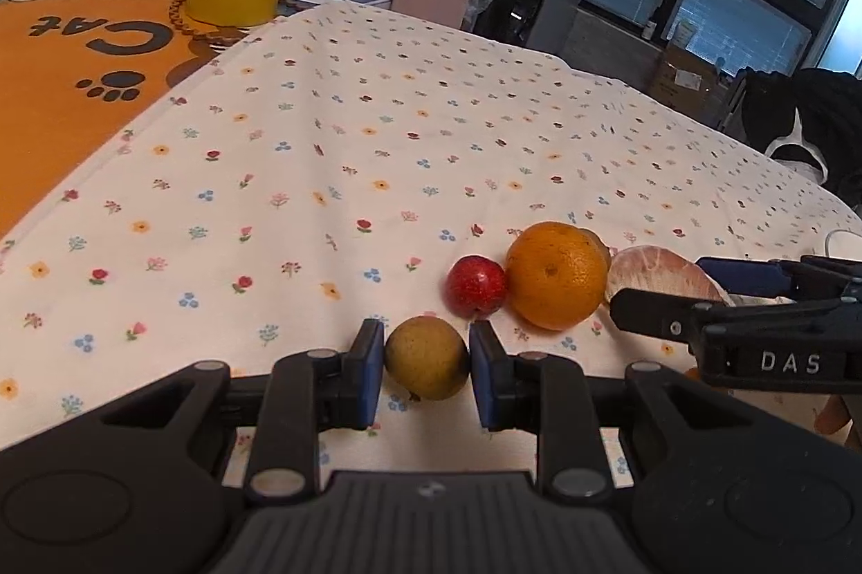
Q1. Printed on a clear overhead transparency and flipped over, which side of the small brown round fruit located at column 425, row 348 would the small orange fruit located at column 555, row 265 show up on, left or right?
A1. left

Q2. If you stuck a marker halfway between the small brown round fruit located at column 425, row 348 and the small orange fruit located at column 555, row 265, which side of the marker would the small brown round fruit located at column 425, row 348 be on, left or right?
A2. left

